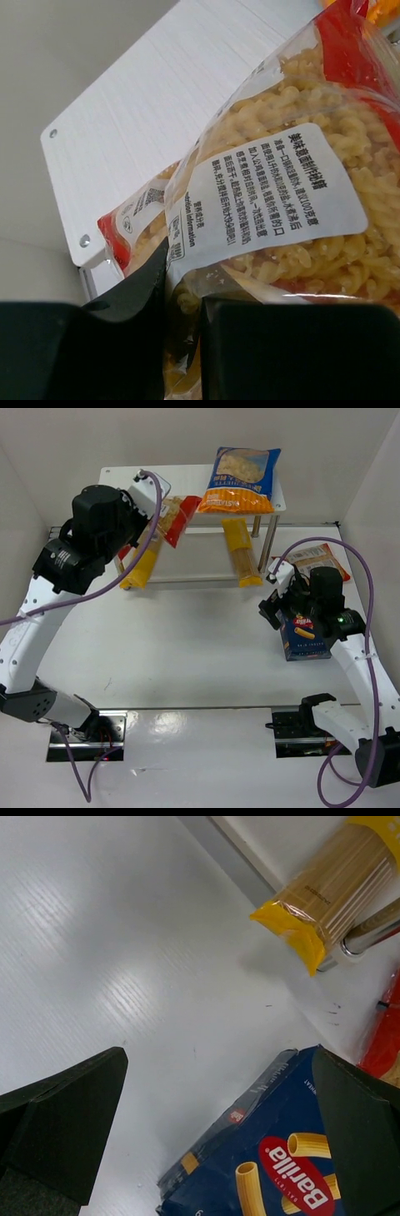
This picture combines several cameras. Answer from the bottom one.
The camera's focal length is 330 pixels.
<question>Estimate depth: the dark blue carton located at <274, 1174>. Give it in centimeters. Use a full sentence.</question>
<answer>The dark blue carton located at <274, 1174> has a depth from the camera of 27.4 cm.</answer>
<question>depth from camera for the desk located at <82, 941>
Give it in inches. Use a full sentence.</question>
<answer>The range from the camera to the desk located at <82, 941> is 13.7 in.</answer>
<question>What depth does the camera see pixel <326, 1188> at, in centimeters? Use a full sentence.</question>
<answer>The range from the camera to pixel <326, 1188> is 27.5 cm.</answer>
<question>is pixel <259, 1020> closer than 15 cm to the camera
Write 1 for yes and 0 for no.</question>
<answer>0</answer>
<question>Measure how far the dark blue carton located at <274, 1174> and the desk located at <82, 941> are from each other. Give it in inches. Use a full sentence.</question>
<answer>The Euclidean distance from the dark blue carton located at <274, 1174> to the desk located at <82, 941> measures 11.4 in.</answer>
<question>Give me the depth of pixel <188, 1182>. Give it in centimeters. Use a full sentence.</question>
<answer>Pixel <188, 1182> is at a depth of 26.7 cm.</answer>
